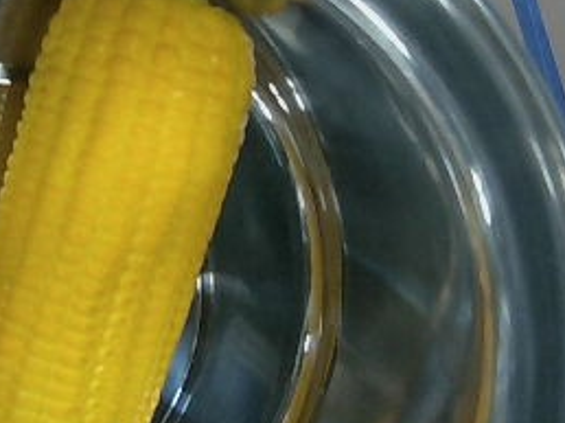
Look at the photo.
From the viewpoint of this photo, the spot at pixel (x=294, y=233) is 27.4 centimetres away.
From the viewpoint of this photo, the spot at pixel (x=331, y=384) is 27.7 centimetres away.
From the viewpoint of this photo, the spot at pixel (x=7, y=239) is 21.8 centimetres away.
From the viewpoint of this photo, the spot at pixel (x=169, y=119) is 21.3 centimetres away.
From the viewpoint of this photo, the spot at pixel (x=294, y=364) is 28.4 centimetres away.
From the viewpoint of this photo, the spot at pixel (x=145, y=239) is 21.7 centimetres away.
